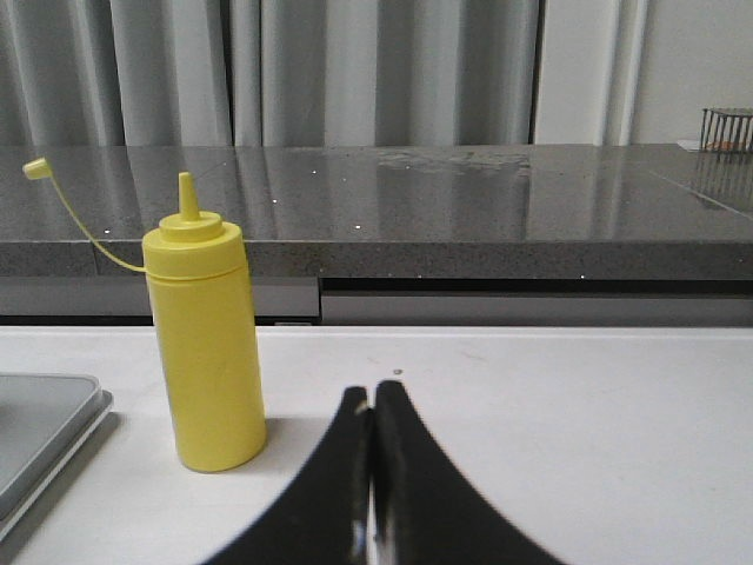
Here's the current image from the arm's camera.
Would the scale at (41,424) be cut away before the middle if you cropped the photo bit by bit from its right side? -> no
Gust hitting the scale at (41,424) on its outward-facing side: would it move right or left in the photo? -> right
